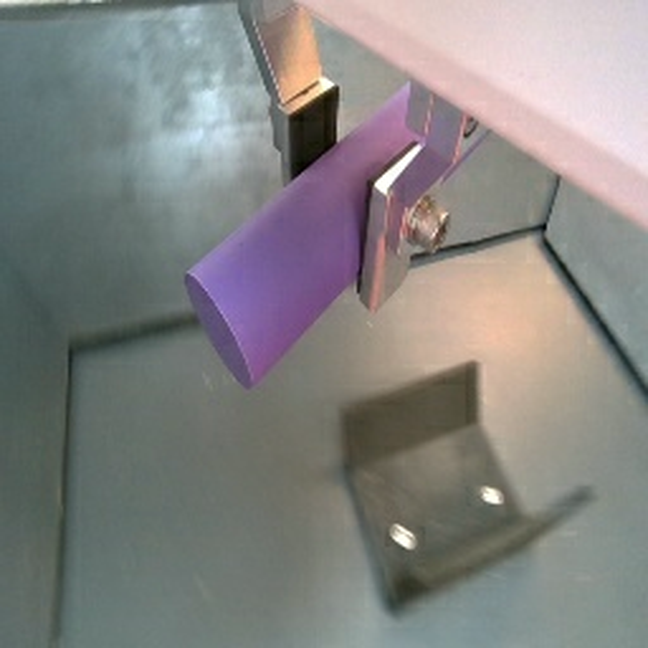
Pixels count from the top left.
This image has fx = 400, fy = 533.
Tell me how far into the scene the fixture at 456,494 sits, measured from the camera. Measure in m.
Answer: About 0.301 m from the camera.
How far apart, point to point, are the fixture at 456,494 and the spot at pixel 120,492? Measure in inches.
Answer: The distance is about 9.9 in.
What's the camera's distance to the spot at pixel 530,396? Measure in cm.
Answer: Looks like 35.5 cm.
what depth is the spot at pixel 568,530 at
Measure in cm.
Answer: About 30.1 cm from the camera.
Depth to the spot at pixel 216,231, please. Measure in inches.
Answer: Around 14.2 in.
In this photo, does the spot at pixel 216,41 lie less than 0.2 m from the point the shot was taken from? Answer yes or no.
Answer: no
